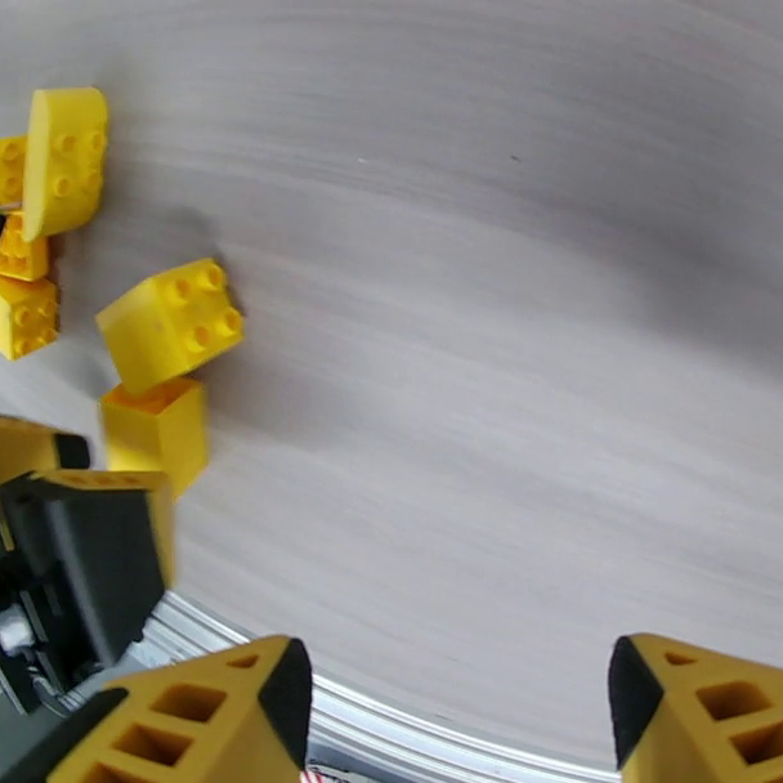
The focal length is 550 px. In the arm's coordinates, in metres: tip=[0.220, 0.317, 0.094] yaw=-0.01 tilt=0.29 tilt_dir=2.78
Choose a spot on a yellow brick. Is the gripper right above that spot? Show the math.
Yellow brick: pixel (170, 325)
Spot straight below the gripper: (549, 460)
Gap right in the picture ~ -0.109 m
Gap up in the picture ~ 0.046 m
Picture right, in the arm's axes = (cos(yaw), sin(yaw)) = (cos(-0.01), sin(-0.01)) = (1.000, -0.010)
Picture up, in the arm's axes = (-sin(yaw), cos(yaw)) = (0.010, 1.000)
Move = gap right * picture right + gap up * picture up = -0.109 * (1.000, -0.010) + 0.046 * (0.010, 1.000) = (-0.109, 0.047) m
New position = tip + move = (0.220, 0.317) + (-0.109, 0.047) = (0.111, 0.364) m
Length of the move = sqrt((-0.109)**2 + 0.047**2) = 0.119 m
Lined up (within 0.02 m)? 0.119 >= 0.02, so no
